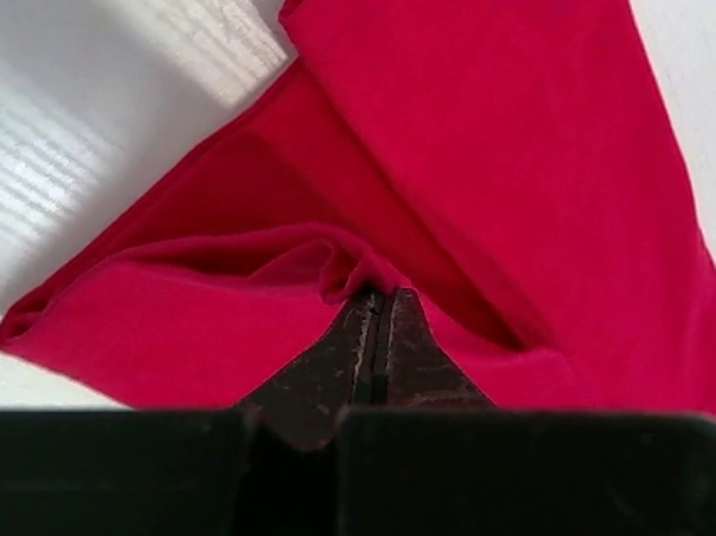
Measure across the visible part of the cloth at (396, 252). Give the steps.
True size ≈ 24.4 cm
Endpoints: (59, 371), (679, 153)
Size in pixels = √((679 - 59)² + (371 - 153)²) = 657 px
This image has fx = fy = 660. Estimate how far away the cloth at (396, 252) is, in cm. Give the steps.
Distance from the camera = focal length · true size / size in pixels = 660 · 24.4 / 657 = 24.5 cm
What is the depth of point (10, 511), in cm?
3.1
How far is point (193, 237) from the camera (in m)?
0.191
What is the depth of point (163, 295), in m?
0.188
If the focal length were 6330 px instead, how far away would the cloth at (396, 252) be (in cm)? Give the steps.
Distance from the camera = focal length · true size / size in pixels = 6330 · 24.4 / 657 = 235.1 cm
